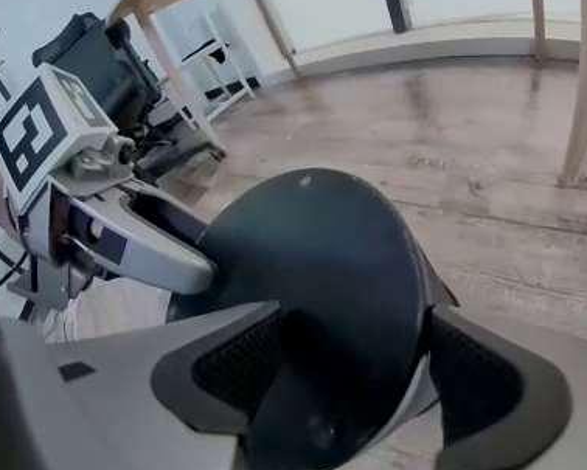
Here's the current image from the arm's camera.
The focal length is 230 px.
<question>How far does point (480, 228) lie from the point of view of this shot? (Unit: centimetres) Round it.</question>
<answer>33cm from the camera.</answer>
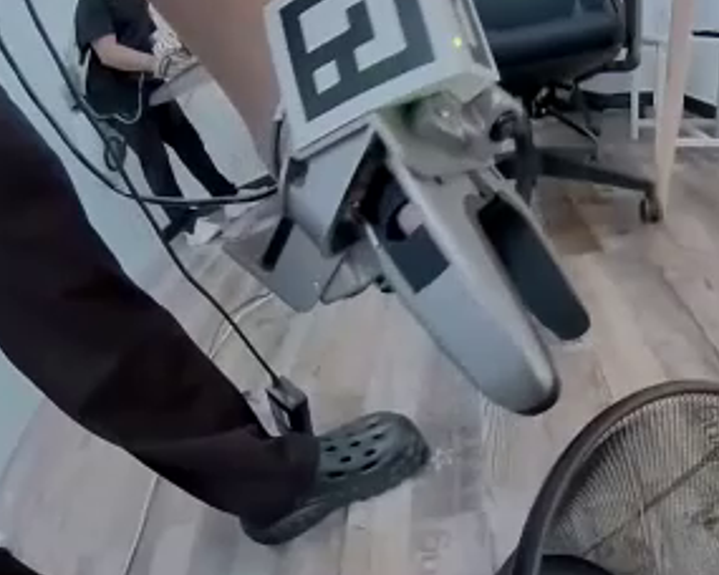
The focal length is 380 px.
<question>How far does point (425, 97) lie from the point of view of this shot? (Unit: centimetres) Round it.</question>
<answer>14cm from the camera.</answer>
